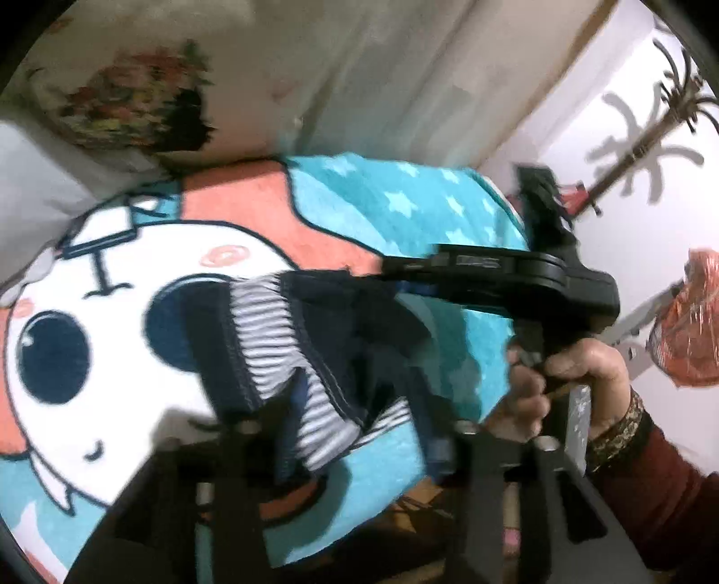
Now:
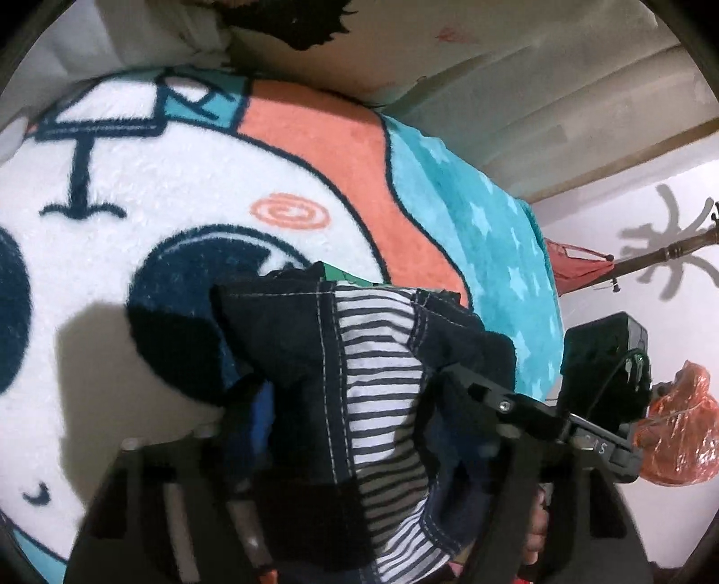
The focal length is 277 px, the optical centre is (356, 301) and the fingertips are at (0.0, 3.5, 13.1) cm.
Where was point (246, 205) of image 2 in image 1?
[196, 261]
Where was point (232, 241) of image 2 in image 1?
[192, 283]
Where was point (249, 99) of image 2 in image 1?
[182, 195]
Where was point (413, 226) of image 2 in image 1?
[320, 233]
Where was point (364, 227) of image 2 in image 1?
[276, 248]
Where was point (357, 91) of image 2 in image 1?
[257, 153]
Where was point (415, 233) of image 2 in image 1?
[323, 237]
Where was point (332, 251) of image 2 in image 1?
[255, 270]
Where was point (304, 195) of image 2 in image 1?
[229, 243]
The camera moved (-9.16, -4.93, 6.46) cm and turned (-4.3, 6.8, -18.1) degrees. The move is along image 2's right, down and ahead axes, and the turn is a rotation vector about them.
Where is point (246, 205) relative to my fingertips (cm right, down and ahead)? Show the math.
Same point in image 1: (196, 261)
Lens distortion: too large to triangulate
Estimated depth: about 13.3 cm
Right of the camera: about -5.9 cm
Down from the camera: about -5.1 cm
Offset = (right, down, depth) - fingertips = (-5.9, -5.1, 13.3) - (0.0, 3.5, 13.1) = (-5.9, -8.6, 0.2) cm
If I closed now, would that point be between the fingertips? no
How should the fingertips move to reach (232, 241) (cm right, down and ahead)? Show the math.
Same point in image 1: (192, 283)
Lens distortion: too large to triangulate
Estimated depth: about 12.5 cm
Right of the camera: about -6.2 cm
Down from the camera: about -3.0 cm
Offset = (right, down, depth) - fingertips = (-6.2, -3.0, 12.5) - (0.0, 3.5, 13.1) = (-6.2, -6.5, -0.6) cm
If I closed now, would that point be between the fingertips? no
